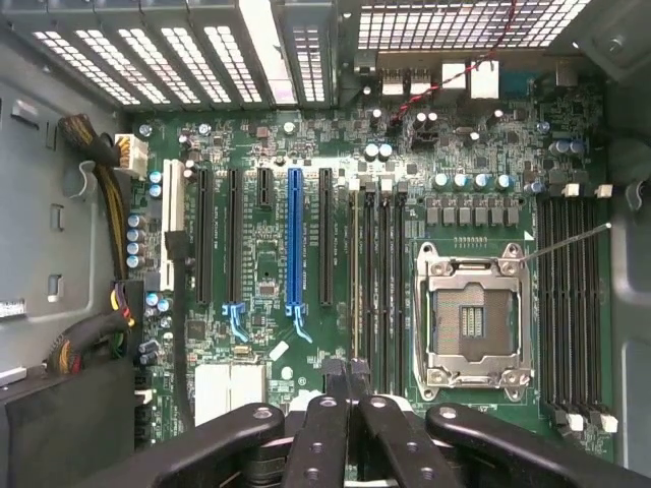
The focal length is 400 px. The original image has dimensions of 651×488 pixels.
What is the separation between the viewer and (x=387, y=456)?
8.3 centimetres

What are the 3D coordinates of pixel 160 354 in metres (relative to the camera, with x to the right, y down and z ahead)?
(-0.111, 0.071, 0.270)

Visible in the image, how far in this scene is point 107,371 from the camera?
8.66 inches

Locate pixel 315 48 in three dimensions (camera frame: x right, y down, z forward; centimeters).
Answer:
(-0.4, -10.0, 19.9)

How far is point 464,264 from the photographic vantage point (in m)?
0.262

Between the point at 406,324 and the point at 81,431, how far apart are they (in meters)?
0.191

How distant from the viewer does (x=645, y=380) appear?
235 millimetres

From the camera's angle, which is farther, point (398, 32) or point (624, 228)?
point (624, 228)

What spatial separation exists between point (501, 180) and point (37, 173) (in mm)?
268

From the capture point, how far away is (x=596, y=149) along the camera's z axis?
0.873 feet

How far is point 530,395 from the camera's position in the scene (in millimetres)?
260

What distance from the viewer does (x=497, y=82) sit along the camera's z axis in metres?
0.241

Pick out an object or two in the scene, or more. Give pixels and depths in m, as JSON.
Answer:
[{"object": "green motherboard", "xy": [337, 153], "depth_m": 0.272}, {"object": "square metal processor socket", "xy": [474, 319], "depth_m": 0.262}]

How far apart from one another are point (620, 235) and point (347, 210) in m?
0.179

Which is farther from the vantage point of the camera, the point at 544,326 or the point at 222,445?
the point at 544,326

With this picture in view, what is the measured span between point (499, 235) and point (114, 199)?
0.832 ft

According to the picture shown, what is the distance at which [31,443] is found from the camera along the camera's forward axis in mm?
164

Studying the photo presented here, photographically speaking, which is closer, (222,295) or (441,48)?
(441,48)
